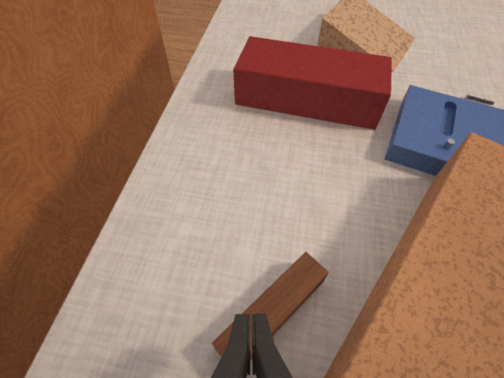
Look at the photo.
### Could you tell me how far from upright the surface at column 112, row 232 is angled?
~90 degrees

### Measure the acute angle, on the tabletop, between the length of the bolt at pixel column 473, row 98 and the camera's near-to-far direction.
~66 degrees

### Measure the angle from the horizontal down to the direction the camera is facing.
~55 degrees

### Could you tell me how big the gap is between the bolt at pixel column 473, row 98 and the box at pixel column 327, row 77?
~0.085 metres

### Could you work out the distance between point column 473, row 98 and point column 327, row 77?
~0.160 metres

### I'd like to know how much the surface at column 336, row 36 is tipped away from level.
~90 degrees

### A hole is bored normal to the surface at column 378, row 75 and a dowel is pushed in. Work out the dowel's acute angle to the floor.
~90 degrees

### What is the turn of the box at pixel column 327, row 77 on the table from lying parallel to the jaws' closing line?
~16 degrees

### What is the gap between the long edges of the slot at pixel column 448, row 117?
~0.010 metres

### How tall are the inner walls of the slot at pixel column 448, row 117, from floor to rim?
~0.006 metres

